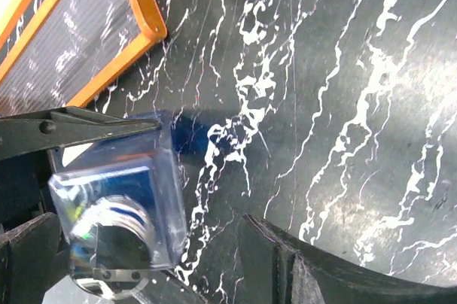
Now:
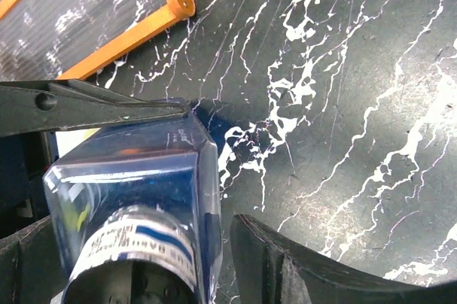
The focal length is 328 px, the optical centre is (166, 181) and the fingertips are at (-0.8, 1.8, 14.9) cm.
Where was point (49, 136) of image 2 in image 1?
[54, 154]
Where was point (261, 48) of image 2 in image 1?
[225, 54]
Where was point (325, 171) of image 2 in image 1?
[295, 150]
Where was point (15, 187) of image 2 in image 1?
[29, 193]
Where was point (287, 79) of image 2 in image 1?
[251, 76]
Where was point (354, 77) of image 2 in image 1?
[304, 64]
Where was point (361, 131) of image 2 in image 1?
[318, 109]
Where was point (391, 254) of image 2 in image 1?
[364, 214]
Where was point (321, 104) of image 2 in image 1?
[282, 93]
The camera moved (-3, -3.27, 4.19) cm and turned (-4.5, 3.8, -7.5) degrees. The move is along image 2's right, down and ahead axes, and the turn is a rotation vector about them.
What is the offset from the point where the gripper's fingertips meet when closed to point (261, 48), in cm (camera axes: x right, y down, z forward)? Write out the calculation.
In image 1: (225, 54)
Lens distortion: small
Corrected for the turn = (225, 54) rotated by (4.5, -3.8, 7.5) degrees = (222, 33)
Shift in x = 222 - 261 = -39 px
Pixels from centre = 222 - 166 = 56 px
Depth = (focal length * move right - pixels from centre * move ahead) / shift = (328 * (-3) - 56 * 4.19) / (-39) = (-984 - 234.64) / (-39) = -1218.64 / (-39) = 31.2 cm
Right of the camera ≈ 9.2 cm
Down from the camera ≈ -12.8 cm
Offset = (right, down, depth) - fingertips = (9.2, -12.8, 31.2) - (-0.8, 1.8, 14.9) = (10.0, -14.6, 16.3) cm
If I closed now, would that point be between the fingertips? no
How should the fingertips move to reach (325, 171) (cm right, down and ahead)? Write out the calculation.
In image 1: (295, 150)
Lens distortion: small
Corrected for the turn = (295, 150) rotated by (4.5, -3.8, 7.5) degrees = (276, 140)
Shift in x = 276 - 325 = -49 px
Pixels from centre = 276 - 166 = 110 px
Depth = (focal length * move right - pixels from centre * move ahead) / shift = (328 * (-3) - 110 * 4.19) / (-49) = (-984 - 460.9) / (-49) = -1444.9 / (-49) = 29.5 cm
Right of the camera = (x - centre x) * depth / focal length = (325 - 166) * 29.5 / 328 = 14.3 cm
Down from the camera = (y - centre y) * depth / focal length = (171 - 181) * 29.5 / 328 = -0.9 cm
Offset = (right, down, depth) - fingertips = (14.3, -0.9, 29.5) - (-0.8, 1.8, 14.9) = (15.1, -2.7, 14.6) cm
If I closed now, would that point be between the fingertips? no
